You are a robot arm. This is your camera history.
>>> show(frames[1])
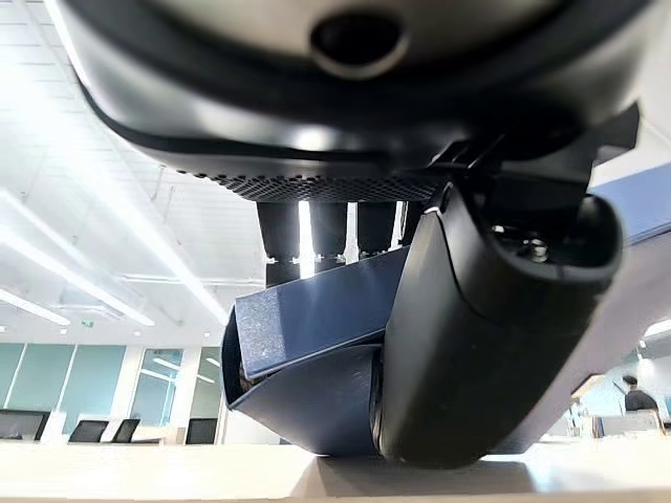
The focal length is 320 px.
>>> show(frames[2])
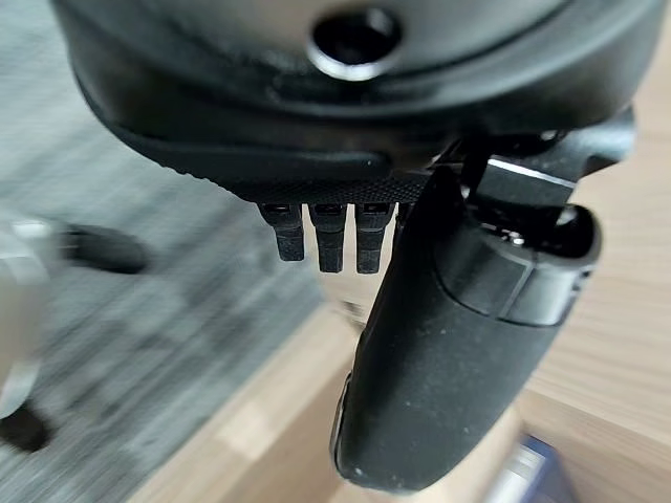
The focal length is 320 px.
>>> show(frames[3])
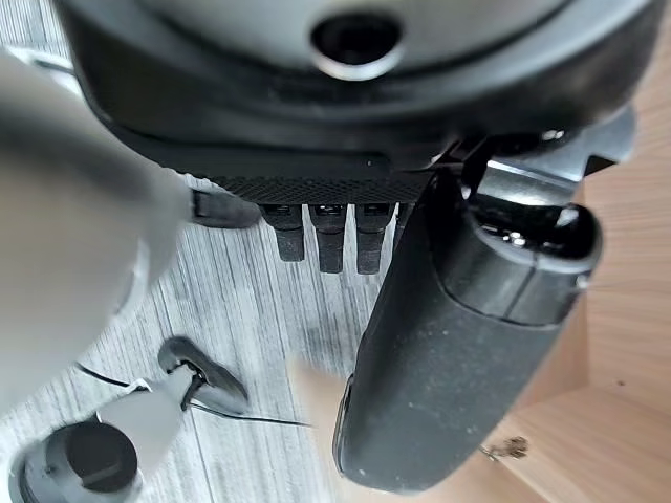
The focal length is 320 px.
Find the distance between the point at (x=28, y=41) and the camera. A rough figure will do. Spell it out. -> forty-eight centimetres
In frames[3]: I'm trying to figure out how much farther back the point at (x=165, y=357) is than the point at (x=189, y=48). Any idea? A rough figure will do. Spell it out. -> fifty-three centimetres
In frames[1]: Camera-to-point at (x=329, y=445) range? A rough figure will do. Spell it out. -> fourteen centimetres
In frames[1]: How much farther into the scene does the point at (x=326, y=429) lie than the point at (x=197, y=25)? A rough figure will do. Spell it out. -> eight centimetres
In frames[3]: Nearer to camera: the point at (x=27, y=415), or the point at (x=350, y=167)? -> the point at (x=350, y=167)
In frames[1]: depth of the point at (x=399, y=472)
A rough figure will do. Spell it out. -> twelve centimetres
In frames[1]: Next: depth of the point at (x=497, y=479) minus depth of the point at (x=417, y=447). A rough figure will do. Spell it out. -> three centimetres
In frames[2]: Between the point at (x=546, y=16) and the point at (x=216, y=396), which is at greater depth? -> the point at (x=216, y=396)
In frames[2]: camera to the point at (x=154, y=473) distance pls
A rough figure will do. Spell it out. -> fifty-five centimetres
